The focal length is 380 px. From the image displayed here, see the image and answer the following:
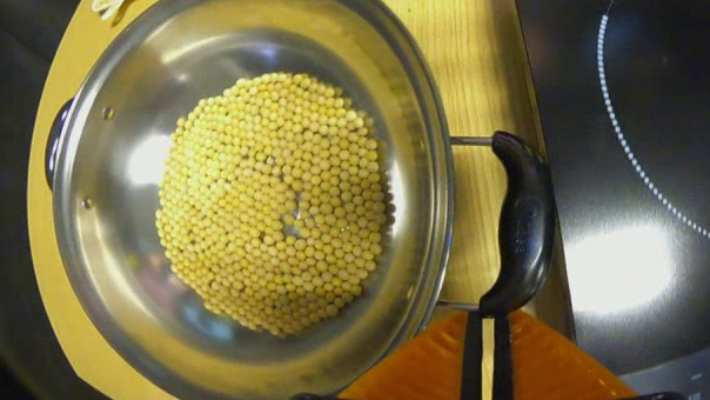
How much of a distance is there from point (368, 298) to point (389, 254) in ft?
0.103

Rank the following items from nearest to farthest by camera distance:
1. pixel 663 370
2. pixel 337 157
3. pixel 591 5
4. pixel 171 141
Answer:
pixel 663 370 → pixel 591 5 → pixel 337 157 → pixel 171 141

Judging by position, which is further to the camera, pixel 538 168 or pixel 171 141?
pixel 171 141

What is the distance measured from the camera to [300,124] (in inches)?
9.41

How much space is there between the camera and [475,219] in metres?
0.202

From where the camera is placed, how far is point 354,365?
0.183 m

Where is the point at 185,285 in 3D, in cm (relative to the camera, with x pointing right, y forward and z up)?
(-13.0, 25.4, -7.4)

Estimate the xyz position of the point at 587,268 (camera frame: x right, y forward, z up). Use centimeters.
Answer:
(9.4, 13.5, -3.7)

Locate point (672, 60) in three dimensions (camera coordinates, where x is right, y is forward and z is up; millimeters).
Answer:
(153, 123, 76)

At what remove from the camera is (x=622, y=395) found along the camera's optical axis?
6.7cm

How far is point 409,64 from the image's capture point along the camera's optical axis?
153mm

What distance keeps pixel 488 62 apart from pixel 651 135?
11.8cm

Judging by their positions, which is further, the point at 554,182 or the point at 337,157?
the point at 337,157

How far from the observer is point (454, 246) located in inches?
7.99

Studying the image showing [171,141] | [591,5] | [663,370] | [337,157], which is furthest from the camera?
[171,141]

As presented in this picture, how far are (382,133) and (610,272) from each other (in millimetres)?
148

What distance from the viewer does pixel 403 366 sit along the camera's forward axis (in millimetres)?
105

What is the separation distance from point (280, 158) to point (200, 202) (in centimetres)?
7.5

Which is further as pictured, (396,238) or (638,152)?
(396,238)

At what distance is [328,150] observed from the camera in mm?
230

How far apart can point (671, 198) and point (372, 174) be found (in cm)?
16.0

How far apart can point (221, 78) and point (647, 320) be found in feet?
1.017

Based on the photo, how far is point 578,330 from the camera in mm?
134
